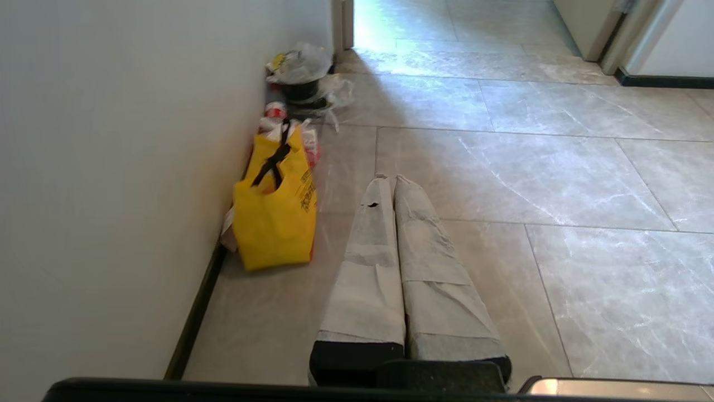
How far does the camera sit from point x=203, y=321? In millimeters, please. ~787 millimetres
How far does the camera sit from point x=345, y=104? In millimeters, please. ~1296 millimetres
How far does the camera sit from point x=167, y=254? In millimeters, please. ~666 millimetres
